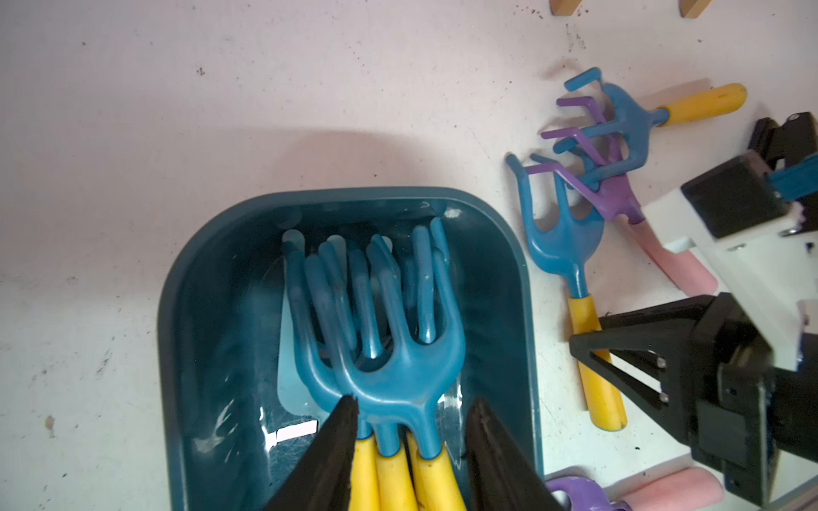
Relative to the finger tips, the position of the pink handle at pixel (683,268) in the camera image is higher.
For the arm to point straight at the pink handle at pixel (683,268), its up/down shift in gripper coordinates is 3.9 cm down.
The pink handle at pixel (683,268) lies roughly 29.1 cm from the fingertips.
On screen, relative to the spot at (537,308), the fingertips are lower.
